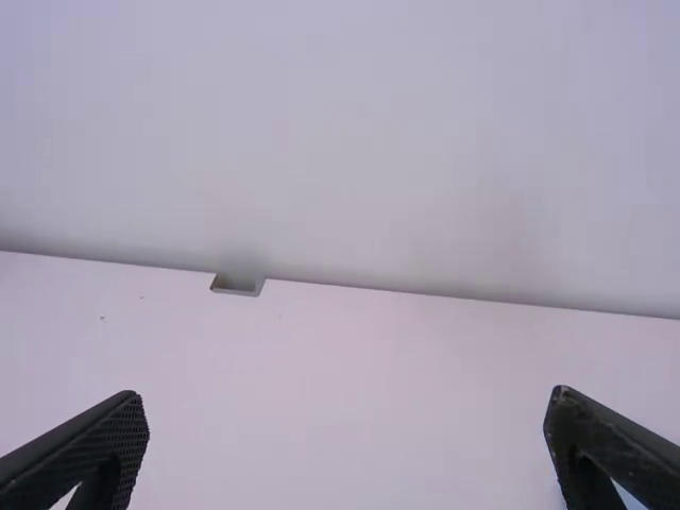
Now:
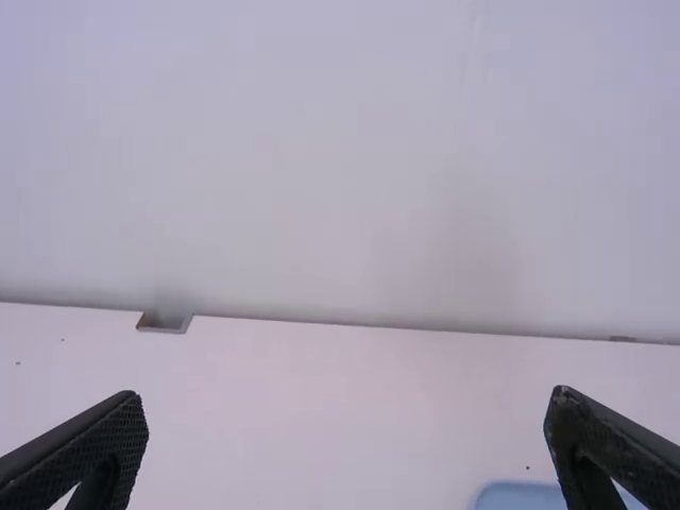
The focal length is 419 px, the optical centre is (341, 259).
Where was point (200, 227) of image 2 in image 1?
[279, 189]
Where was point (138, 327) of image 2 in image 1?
[213, 289]
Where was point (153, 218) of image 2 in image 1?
[232, 178]
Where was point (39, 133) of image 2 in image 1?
[126, 88]
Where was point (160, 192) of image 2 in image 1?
[242, 151]
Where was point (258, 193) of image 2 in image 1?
[344, 154]
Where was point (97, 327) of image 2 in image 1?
[173, 287]
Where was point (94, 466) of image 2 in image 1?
on the gripper
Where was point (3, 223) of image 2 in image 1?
[85, 181]
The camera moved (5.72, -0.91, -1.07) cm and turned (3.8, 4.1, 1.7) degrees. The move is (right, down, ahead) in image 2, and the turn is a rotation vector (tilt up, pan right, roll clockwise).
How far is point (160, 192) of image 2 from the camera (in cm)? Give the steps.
Same point in image 1: (242, 151)
Lens distortion: small
Corrected for the turn = (242, 151) rotated by (-3.8, -4.1, -1.7) degrees = (209, 182)
Shift in x = 209 - 160 = 49 px
Pixels from centre = 209 - 341 = -132 px
Depth = (focal length * move right - pixels from centre * move ahead) / shift = (419 * 5.72 - (-132) * (-1.07)) / 49 = (2396.68 - 141.24) / 49 = 2255.44 / 49 = 46.0 cm
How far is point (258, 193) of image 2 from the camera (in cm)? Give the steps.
Same point in image 1: (344, 154)
Lens distortion: small
Corrected for the turn = (344, 154) rotated by (-3.8, -4.1, -1.7) degrees = (311, 183)
Shift in x = 311 - 258 = 53 px
Pixels from centre = 311 - 341 = -30 px
Depth = (focal length * move right - pixels from centre * move ahead) / shift = (419 * 5.72 - (-30) * (-1.07)) / 53 = (2396.68 - 32.1) / 53 = 2364.58 / 53 = 44.6 cm
